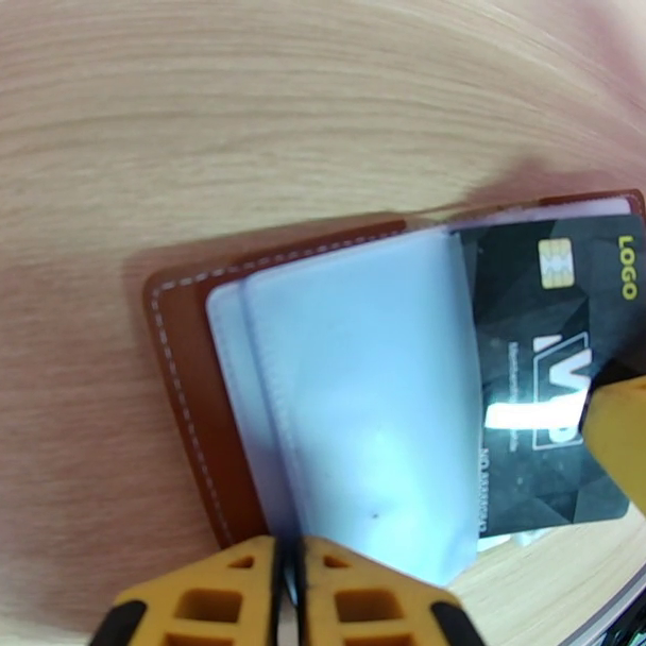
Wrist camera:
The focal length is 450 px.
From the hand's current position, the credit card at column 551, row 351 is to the right.
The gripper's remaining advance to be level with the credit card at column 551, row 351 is 2 cm.
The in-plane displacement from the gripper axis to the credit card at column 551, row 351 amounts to 6 cm right and 4 cm up.
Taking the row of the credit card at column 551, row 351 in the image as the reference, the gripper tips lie below it.
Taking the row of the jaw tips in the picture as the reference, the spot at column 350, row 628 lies below it.
